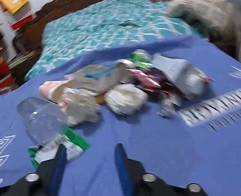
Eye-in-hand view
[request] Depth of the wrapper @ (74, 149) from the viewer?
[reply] ~22.3 centimeters
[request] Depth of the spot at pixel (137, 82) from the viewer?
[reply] ~35.8 centimeters
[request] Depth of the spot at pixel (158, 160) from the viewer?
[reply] ~18.5 centimeters
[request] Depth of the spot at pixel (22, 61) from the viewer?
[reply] ~160.6 centimeters
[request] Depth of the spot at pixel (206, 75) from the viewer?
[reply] ~32.3 centimeters
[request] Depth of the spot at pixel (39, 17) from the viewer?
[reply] ~176.5 centimeters
